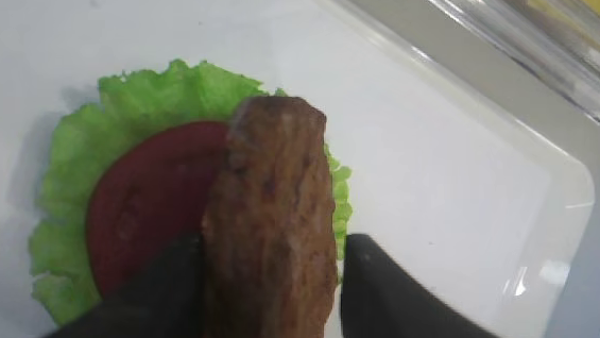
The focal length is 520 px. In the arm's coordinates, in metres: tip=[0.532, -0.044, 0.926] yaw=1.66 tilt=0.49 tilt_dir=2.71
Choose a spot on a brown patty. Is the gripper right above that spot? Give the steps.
Brown patty: pixel (269, 272)
Where the gripper would land: (276, 272)
Gap right in the picture ≈ -0.005 m
Gap up in the picture ≈ 0.001 m
Picture right, in the arm's axes = (cos(yaw), sin(yaw)) = (cos(1.66), sin(1.66)) = (-0.089, 0.996)
Picture up, in the arm's axes = (-sin(yaw), cos(yaw)) = (-0.996, -0.089)
Move = gap right * picture right + gap up * picture up = -0.005 * (-0.089, 0.996) + 0.001 * (-0.996, -0.089) = (-0.001, -0.005) m
Goal = tip + move = (0.532, -0.044) + (-0.001, -0.005) = (0.531, -0.049) m
Distance to move = sqrt((-0.001)^2 + (-0.005)^2) = 0.005 m
Lined up (within 0.02 m)? 0.005 < 0.02, so yes
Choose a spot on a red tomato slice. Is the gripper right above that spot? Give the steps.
Red tomato slice: pixel (141, 209)
Where the gripper would land: (276, 272)
Gap right in the picture ≈ -0.030 m
Gap up in the picture ≈ 0.012 m
Picture right, in the arm's axes = (cos(yaw), sin(yaw)) = (cos(1.66), sin(1.66)) = (-0.089, 0.996)
Picture up, in the arm's axes = (-sin(yaw), cos(yaw)) = (-0.996, -0.089)
Move = gap right * picture right + gap up * picture up = -0.030 * (-0.089, 0.996) + 0.012 * (-0.996, -0.089) = (-0.009, -0.031) m
Goal = tip + move = (0.532, -0.044) + (-0.009, -0.031) = (0.523, -0.075) m
Distance to move = sqrt((-0.009)^2 + (-0.031)^2) = 0.032 m
Lined up (within 0.02 m)? 0.032 >= 0.02, so no
